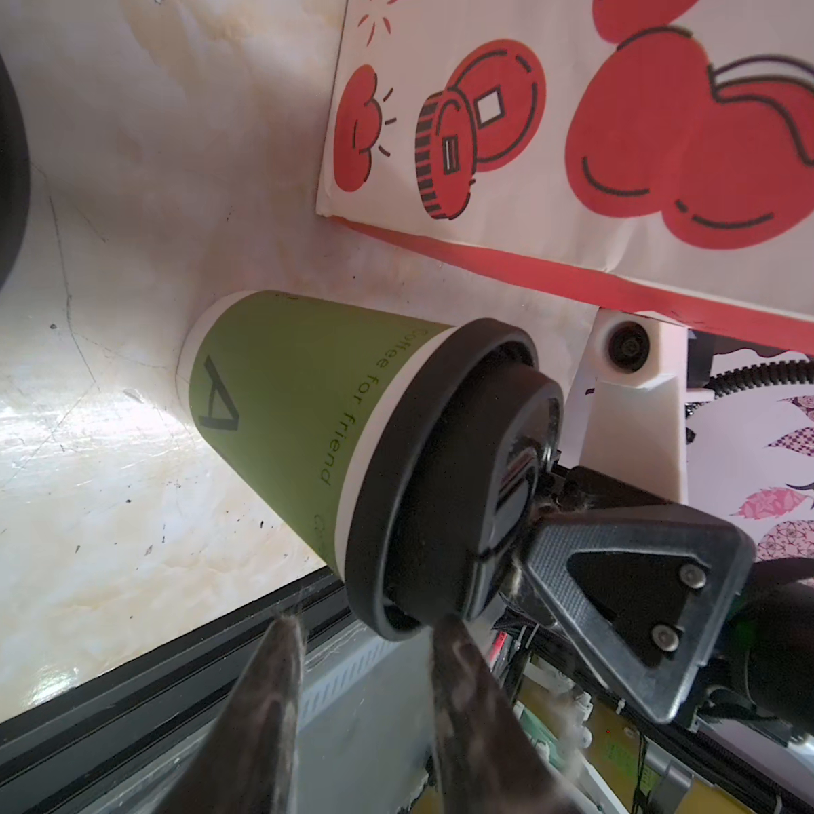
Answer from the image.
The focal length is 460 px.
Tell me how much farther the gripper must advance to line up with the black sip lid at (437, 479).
Around 21 millimetres.
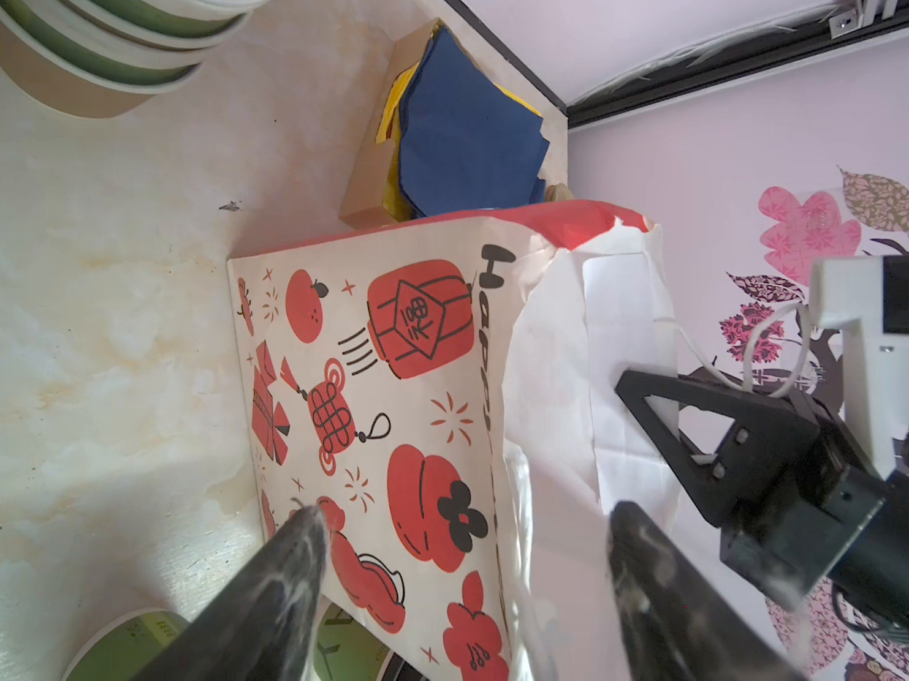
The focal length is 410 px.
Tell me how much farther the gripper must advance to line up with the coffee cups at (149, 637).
Around 62 millimetres.
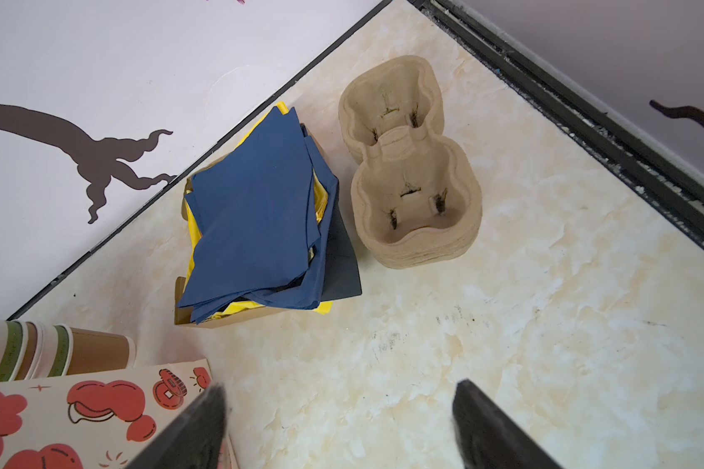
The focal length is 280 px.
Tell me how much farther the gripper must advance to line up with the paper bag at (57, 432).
Around 66 millimetres.
